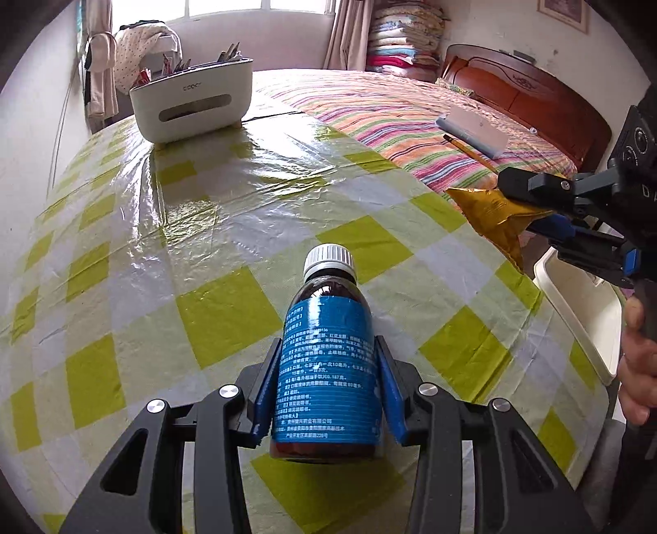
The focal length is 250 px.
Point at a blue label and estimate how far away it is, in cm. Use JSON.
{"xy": [327, 397], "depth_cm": 7.5}
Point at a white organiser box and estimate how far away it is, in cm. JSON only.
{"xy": [201, 99], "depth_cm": 26.2}
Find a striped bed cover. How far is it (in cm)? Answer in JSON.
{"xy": [391, 113], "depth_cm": 45.4}
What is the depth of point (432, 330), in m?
0.150
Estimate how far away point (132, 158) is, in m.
0.285
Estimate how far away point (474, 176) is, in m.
0.306
